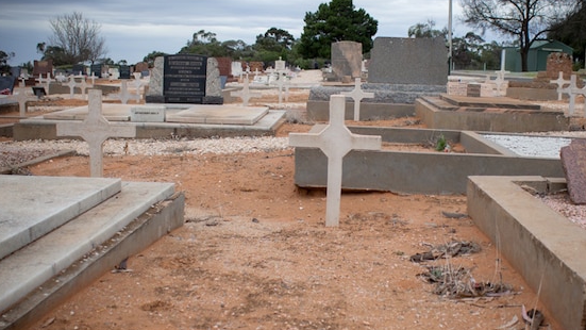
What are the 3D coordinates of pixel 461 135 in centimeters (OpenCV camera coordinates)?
(254, -44, 949)

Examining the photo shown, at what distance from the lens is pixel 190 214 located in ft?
21.2

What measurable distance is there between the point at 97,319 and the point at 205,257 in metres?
1.34

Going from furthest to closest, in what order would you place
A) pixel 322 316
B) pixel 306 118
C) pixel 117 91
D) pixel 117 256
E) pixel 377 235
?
pixel 117 91
pixel 306 118
pixel 377 235
pixel 117 256
pixel 322 316

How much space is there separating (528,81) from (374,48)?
16986 mm

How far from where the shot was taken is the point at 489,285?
3.89 metres

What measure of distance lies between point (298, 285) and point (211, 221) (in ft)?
7.25

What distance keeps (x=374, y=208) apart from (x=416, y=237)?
1.40 m

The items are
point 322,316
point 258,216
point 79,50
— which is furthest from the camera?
point 79,50

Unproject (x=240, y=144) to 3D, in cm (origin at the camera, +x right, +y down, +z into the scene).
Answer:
(-89, -36, 1111)

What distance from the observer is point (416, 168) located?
23.5 ft

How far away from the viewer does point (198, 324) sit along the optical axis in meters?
3.44

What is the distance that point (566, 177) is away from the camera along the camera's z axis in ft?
17.3

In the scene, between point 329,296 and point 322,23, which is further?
point 322,23

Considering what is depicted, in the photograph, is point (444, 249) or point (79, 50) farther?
point (79, 50)

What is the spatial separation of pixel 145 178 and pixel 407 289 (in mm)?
5092

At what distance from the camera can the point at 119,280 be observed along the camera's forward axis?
407 centimetres

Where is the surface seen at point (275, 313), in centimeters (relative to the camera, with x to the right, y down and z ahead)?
(-9, 83, 360)

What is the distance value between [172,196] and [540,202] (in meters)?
3.06

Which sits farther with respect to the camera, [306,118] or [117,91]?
[117,91]

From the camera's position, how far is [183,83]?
16.0m

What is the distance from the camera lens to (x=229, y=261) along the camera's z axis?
461 centimetres

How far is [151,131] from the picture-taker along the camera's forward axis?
1226 cm
